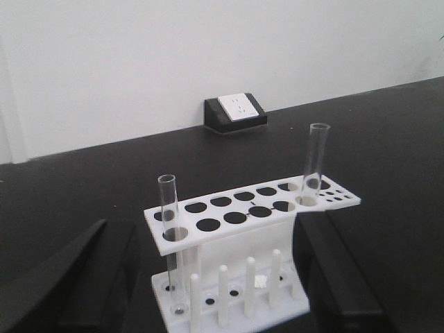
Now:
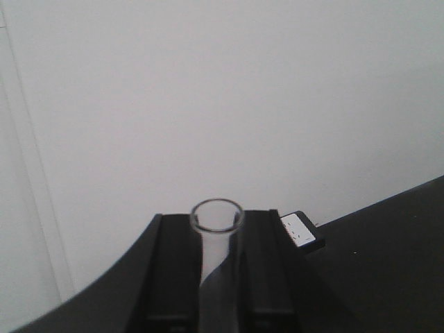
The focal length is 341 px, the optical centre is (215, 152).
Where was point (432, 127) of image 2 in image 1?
[382, 38]
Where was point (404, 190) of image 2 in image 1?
[347, 94]
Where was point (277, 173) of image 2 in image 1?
[232, 50]
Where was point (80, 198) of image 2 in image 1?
[27, 29]
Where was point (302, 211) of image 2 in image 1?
[251, 94]
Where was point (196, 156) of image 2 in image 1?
[153, 12]
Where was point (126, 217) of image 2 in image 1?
[76, 61]
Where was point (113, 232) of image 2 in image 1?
[62, 73]
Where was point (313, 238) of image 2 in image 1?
[257, 114]
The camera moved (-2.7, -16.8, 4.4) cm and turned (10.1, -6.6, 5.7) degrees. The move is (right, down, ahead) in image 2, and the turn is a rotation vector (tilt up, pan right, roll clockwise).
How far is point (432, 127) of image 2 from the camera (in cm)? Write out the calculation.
In image 1: (382, 38)
Lens distortion: small
Without the rotation = (382, 38) rotated by (-10.1, 6.6, -5.7) degrees = (415, 79)
Disparity in y = 79 - 127 = -48 px
Pixels from centre = 79 - 152 = -73 px
Depth = (focal length · move down - pixels from centre · move ahead) / disparity = (341 · (-16.8) - (-73) · 4.4) / (-48) = (-5728.8 - (-321.2)) / (-48) = -5407.6 / (-48) = 112.7 cm
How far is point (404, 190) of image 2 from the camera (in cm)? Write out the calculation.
In image 1: (347, 94)
Lens distortion: small
Without the rotation = (347, 94) rotated by (-10.1, 6.6, -5.7) degrees = (388, 138)
Disparity in y = 138 - 190 = -52 px
Pixels from centre = 138 - 152 = -14 px
Depth = (focal length · move down - pixels from centre · move ahead) / disparity = (341 · (-16.8) - (-14) · 4.4) / (-52) = (-5728.8 - (-61.6)) / (-52) = -5667.2 / (-52) = 109.0 cm
